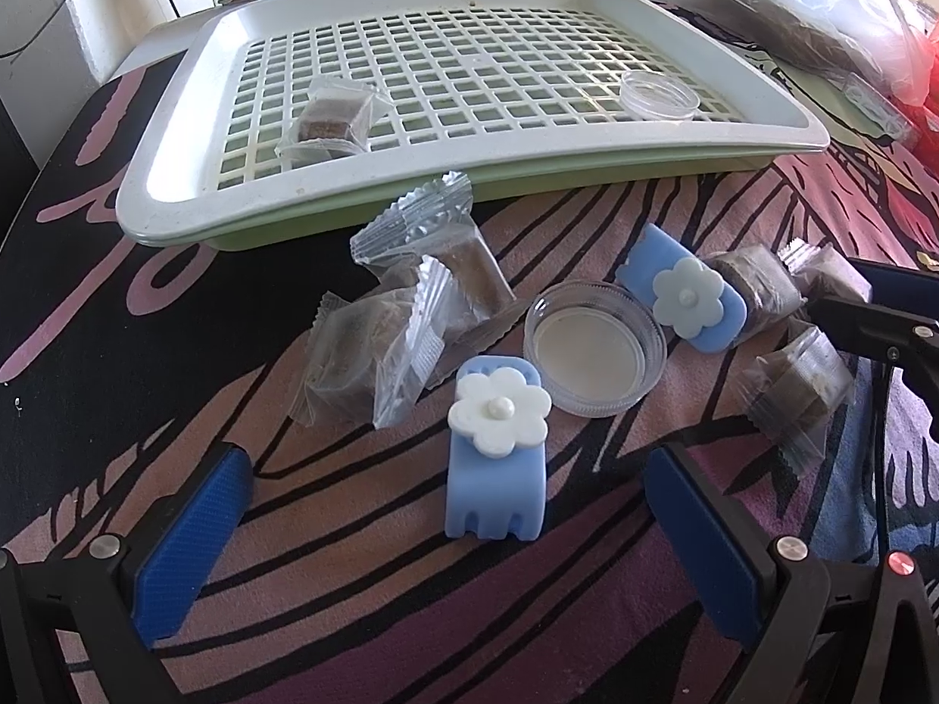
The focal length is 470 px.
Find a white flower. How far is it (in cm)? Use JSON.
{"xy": [500, 412], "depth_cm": 9.6}
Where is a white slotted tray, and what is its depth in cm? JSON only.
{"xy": [500, 70], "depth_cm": 22.3}
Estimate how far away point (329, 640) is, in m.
0.086
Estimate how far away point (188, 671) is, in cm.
7.6
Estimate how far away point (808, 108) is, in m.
0.255
